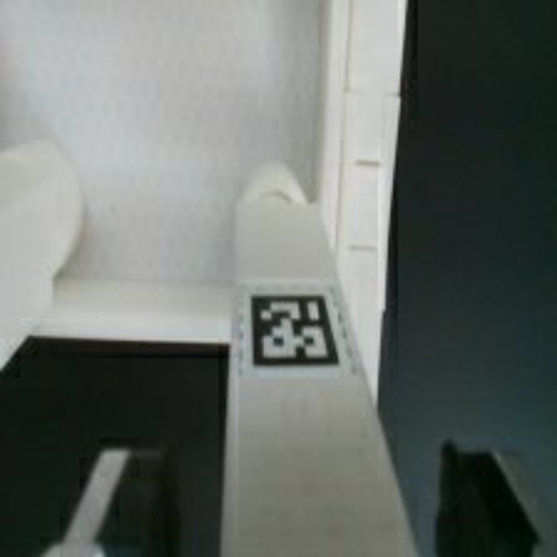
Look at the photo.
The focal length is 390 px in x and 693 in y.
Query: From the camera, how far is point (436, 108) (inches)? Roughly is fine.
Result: 8 inches
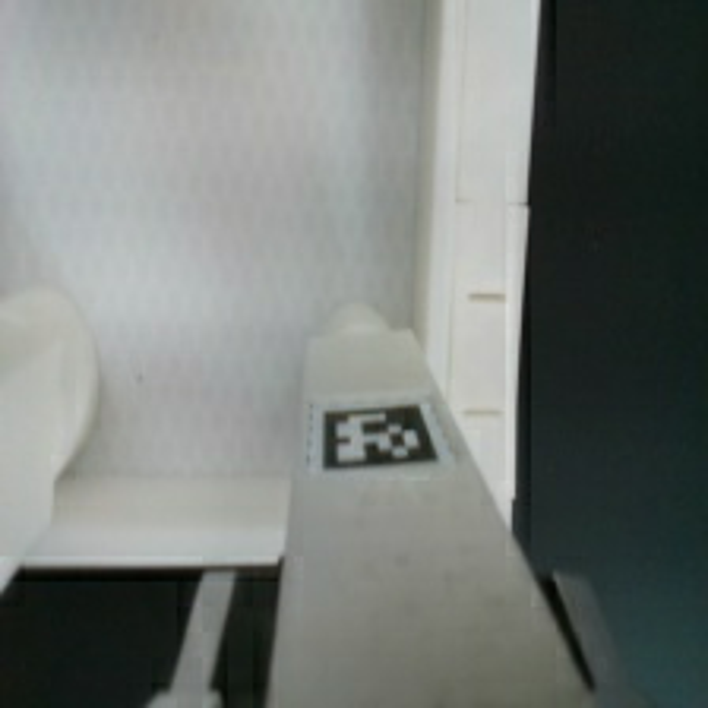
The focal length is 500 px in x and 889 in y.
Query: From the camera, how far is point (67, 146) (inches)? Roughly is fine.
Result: 6 inches
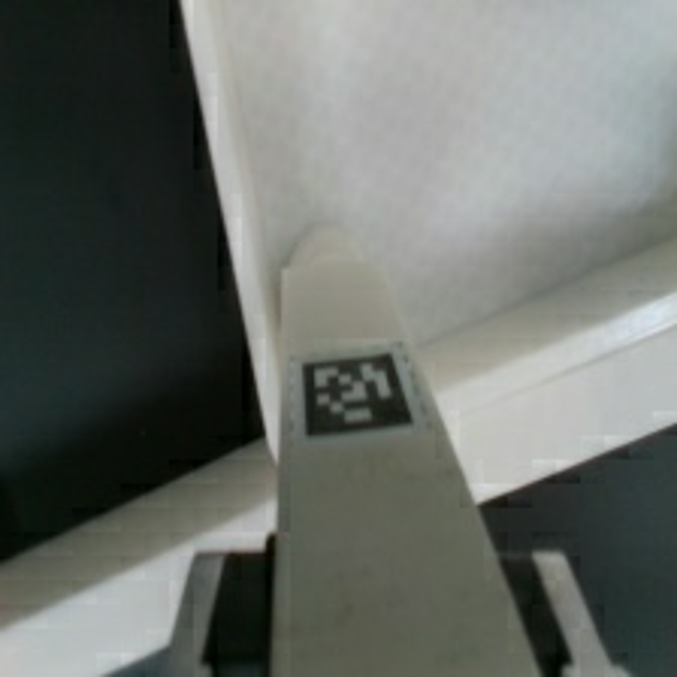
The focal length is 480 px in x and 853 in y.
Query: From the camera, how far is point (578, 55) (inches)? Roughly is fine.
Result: 7 inches
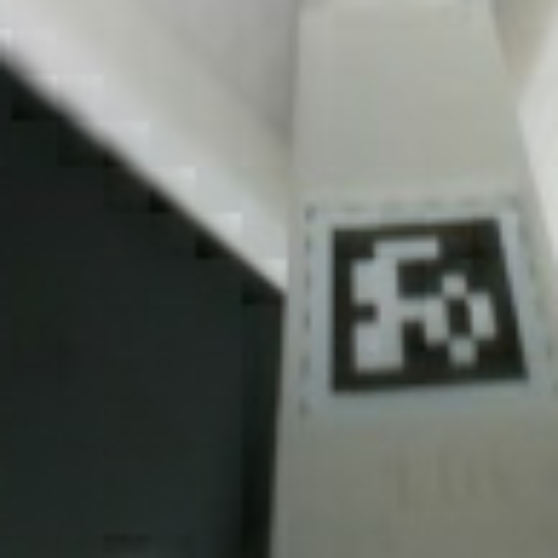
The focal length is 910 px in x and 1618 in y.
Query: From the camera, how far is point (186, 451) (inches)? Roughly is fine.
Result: 8 inches
